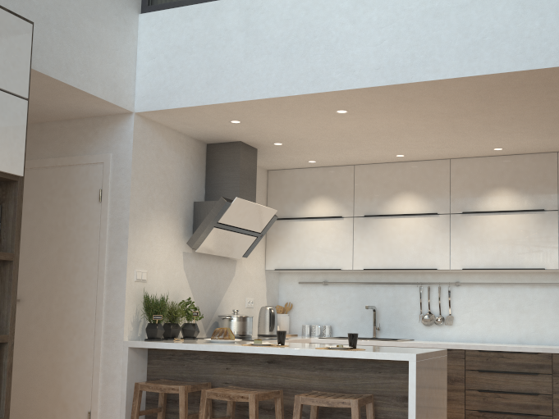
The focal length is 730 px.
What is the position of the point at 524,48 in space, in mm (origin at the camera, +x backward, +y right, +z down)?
(-3969, 1334, -873)

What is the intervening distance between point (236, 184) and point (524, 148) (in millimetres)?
2279

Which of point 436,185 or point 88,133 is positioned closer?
point 88,133

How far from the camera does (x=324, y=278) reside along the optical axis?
6.85 meters

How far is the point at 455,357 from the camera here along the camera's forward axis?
18.6 feet

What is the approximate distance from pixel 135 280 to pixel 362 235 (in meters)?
2.26

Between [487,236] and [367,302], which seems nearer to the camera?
[487,236]

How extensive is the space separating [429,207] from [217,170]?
72.1 inches

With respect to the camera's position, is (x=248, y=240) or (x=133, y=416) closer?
(x=133, y=416)

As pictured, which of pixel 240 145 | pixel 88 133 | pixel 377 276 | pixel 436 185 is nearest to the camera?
pixel 88 133

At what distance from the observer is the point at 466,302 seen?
6.25m

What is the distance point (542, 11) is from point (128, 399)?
3.45m

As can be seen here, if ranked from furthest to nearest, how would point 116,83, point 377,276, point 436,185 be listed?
1. point 377,276
2. point 436,185
3. point 116,83

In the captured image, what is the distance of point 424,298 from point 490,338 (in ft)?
2.16

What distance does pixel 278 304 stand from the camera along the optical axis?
7.01 m

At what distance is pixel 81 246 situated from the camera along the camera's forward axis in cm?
508

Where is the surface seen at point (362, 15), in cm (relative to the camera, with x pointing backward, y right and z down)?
(-441, 50, -116)

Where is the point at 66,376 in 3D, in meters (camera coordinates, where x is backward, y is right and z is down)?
(-4.97, -1.46, 1.15)

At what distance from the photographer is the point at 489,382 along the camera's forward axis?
5.52m

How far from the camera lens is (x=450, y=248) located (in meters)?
6.08

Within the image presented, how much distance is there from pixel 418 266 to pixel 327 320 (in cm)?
110

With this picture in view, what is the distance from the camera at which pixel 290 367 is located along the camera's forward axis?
14.9 ft

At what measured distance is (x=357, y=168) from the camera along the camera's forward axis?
21.4ft
